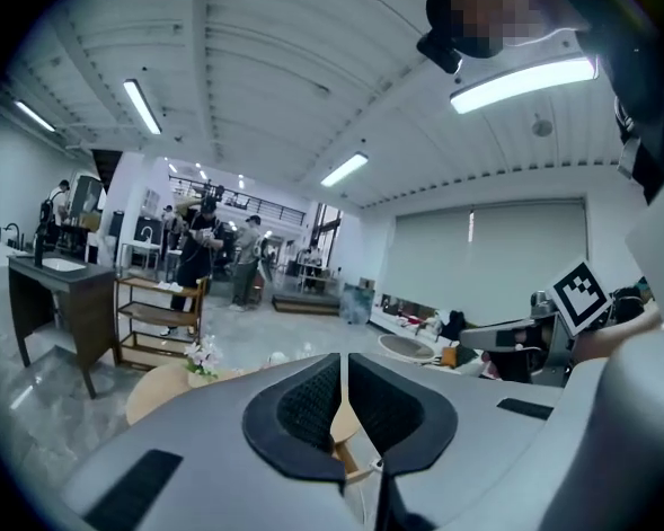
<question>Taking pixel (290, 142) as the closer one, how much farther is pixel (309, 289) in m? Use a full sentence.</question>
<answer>From the camera, pixel (309, 289) is more distant than pixel (290, 142) by 2.55m.</answer>
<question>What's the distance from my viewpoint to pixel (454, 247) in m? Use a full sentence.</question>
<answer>Pixel (454, 247) sits 2.46m from the camera.</answer>
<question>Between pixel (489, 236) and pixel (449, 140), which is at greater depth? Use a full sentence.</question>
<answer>Between pixel (449, 140) and pixel (489, 236), the one that lies farther from the camera is pixel (489, 236).</answer>
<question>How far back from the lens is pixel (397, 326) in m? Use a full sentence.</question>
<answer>Measured from the camera, pixel (397, 326) is 2.94m away.</answer>
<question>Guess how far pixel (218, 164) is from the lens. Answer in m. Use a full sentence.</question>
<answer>Relative to the camera, pixel (218, 164) sits at a depth of 2.91m.</answer>
